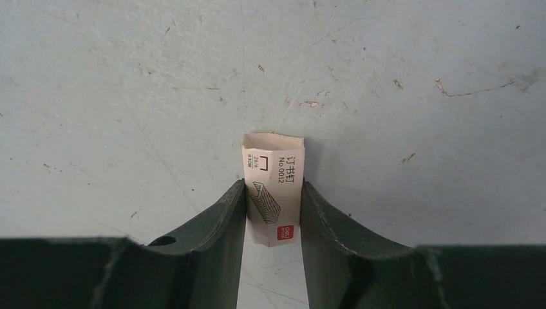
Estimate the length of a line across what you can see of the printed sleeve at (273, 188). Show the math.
Physical size ≈ 5.8 cm
Opposite edges: (273, 133), (273, 246)
Size in the image = 246 - 133 = 113 px
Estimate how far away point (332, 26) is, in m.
0.118
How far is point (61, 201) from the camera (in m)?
0.179
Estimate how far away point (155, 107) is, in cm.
14.4
